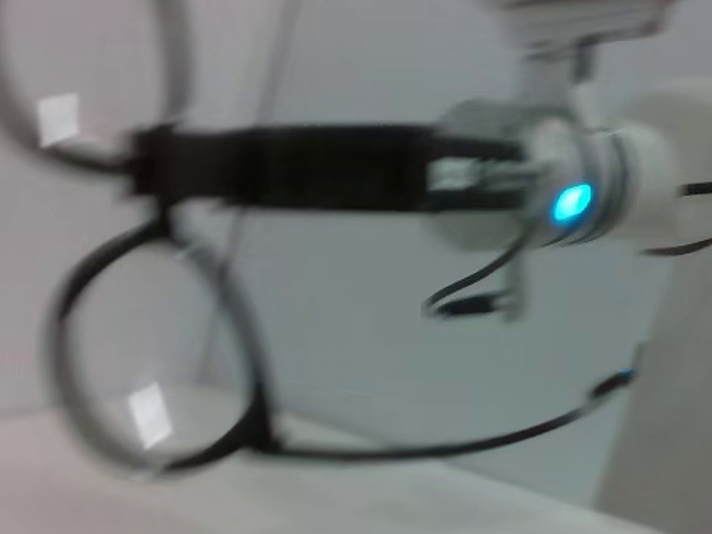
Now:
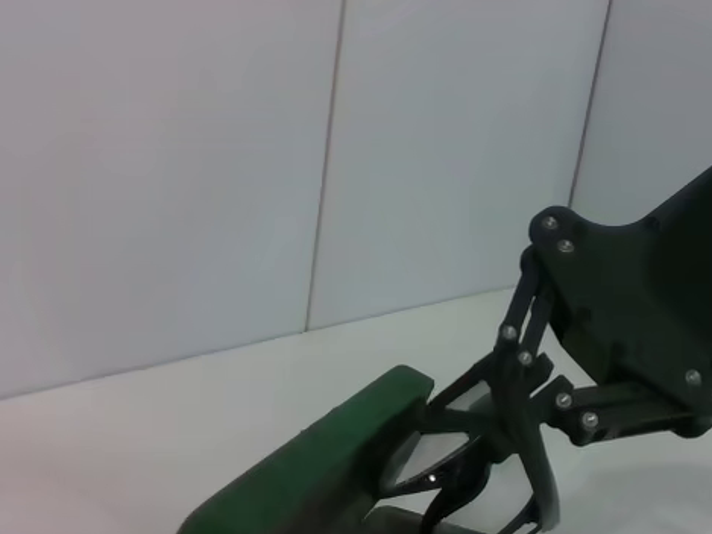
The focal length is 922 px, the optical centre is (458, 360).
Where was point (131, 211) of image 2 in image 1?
out of view
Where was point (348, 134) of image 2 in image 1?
out of view
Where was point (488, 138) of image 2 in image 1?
[108, 228]
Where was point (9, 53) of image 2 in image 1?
out of view
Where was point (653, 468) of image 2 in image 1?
out of view
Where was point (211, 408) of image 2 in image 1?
out of view
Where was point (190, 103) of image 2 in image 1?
out of view
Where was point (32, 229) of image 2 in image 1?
out of view
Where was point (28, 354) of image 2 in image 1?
out of view
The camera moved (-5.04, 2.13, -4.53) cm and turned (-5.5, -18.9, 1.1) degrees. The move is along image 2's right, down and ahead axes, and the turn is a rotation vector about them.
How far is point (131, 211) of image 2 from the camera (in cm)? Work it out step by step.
Match in image 1: out of view, so can't triangulate
Depth: about 48.5 cm
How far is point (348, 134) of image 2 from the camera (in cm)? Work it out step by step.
Match in image 1: out of view, so can't triangulate
Depth: about 61.3 cm
